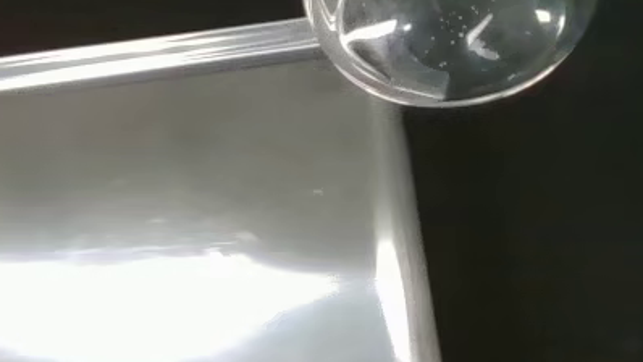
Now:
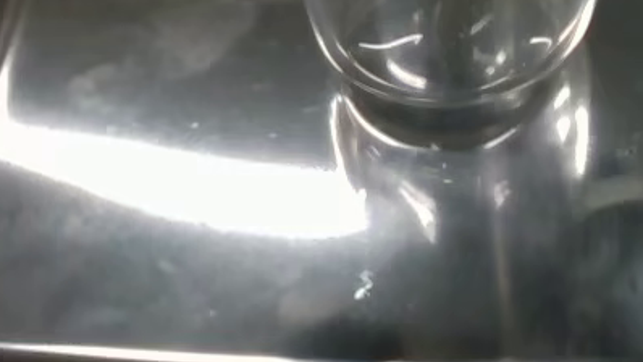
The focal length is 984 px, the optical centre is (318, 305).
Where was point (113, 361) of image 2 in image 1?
out of view
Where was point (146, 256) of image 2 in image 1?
out of view
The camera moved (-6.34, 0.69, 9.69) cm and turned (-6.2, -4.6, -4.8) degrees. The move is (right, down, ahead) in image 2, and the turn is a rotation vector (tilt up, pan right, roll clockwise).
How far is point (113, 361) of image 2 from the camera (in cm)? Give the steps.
In image 1: out of view, so can't triangulate
Estimated depth ≈ 15.4 cm
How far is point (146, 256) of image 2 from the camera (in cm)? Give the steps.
In image 1: out of view, so can't triangulate
Estimated depth ≈ 16.6 cm
